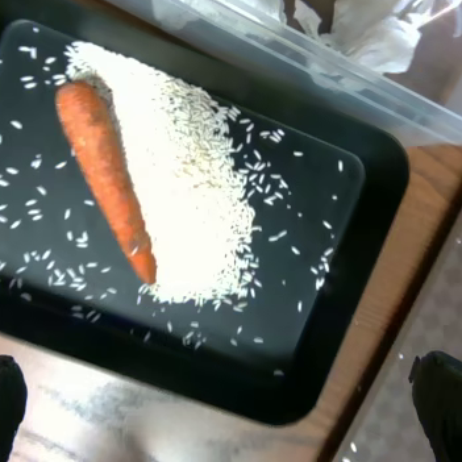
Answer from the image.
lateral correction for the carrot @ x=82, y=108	left by 7.5 cm
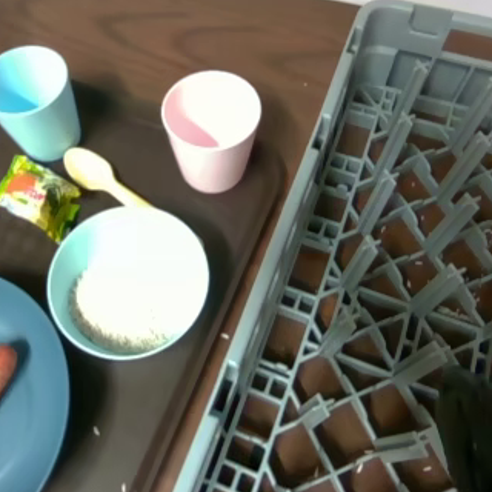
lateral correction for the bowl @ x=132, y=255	left by 4.2 cm
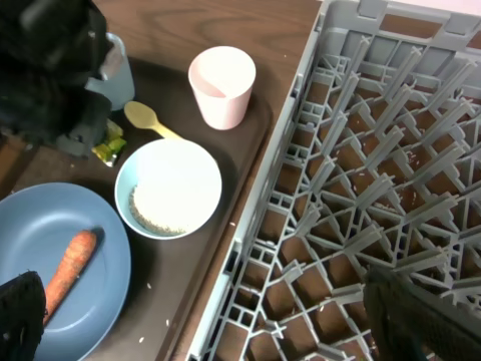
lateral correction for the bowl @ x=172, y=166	left by 3.2 cm
